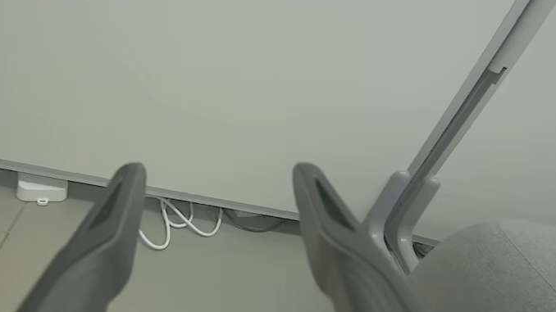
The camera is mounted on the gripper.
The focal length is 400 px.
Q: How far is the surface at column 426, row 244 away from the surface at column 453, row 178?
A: 8.2 inches
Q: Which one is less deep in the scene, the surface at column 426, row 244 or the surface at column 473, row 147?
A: the surface at column 473, row 147
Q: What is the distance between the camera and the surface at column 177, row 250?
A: 30.5 inches
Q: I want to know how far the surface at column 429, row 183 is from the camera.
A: 36.0 inches
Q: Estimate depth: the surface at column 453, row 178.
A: 36.5 inches
